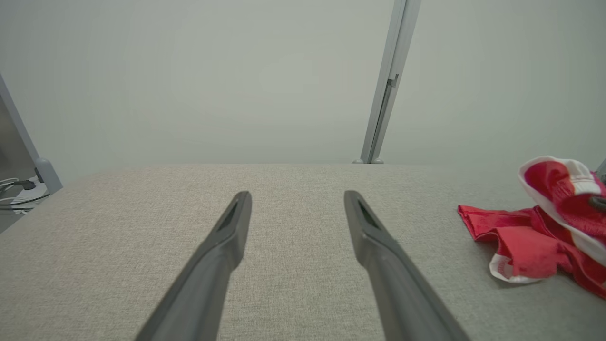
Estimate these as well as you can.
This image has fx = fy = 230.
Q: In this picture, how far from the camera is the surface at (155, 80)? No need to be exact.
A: approx. 59 cm
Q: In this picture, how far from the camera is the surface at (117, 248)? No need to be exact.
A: approx. 24 cm
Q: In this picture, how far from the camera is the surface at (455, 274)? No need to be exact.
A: approx. 23 cm
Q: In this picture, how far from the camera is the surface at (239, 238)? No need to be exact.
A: approx. 8 cm
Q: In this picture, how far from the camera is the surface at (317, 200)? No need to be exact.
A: approx. 33 cm
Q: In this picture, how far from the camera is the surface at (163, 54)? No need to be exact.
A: approx. 56 cm
